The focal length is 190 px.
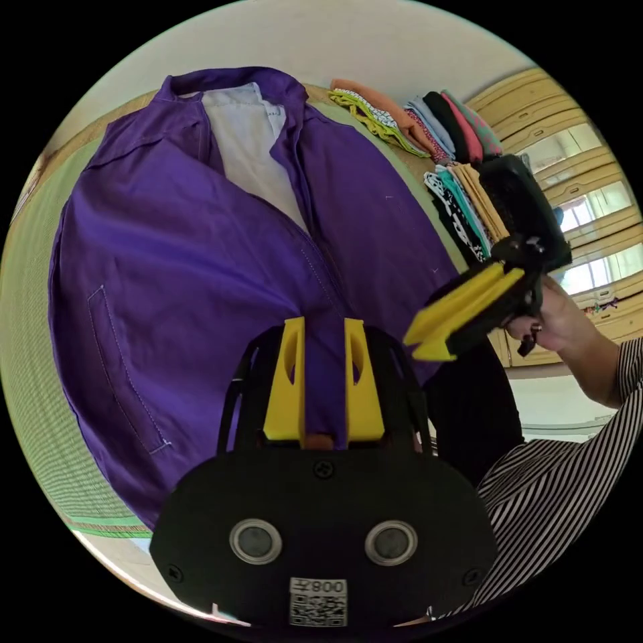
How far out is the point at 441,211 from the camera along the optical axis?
0.397 meters

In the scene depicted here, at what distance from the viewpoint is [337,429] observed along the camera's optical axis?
0.161m

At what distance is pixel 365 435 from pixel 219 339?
0.124 metres

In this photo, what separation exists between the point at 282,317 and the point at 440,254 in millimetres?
344

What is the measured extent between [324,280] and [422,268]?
216 mm

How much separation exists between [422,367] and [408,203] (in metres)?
0.319

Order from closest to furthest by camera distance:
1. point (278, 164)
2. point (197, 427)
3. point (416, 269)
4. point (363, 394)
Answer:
1. point (363, 394)
2. point (197, 427)
3. point (278, 164)
4. point (416, 269)

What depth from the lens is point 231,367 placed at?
0.433ft

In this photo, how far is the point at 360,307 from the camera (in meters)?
0.204

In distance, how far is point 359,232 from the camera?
23.0 cm

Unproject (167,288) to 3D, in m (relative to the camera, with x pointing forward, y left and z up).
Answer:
(0.122, 0.130, 0.032)

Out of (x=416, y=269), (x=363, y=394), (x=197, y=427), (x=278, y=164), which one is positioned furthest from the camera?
(x=416, y=269)

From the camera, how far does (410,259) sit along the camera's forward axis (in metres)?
0.274

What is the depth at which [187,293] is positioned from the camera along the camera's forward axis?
128mm

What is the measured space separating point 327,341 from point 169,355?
0.438 feet

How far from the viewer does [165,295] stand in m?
0.120

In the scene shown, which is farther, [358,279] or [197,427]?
[358,279]

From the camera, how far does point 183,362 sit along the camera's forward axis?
116 millimetres

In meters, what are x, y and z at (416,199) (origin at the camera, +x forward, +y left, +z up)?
(0.363, -0.228, 0.313)

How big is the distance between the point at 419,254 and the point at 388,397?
0.301 meters

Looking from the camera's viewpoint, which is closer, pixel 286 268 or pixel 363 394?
pixel 363 394

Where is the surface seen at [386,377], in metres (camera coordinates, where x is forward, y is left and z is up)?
(0.083, -0.029, -0.023)

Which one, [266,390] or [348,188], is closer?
[266,390]
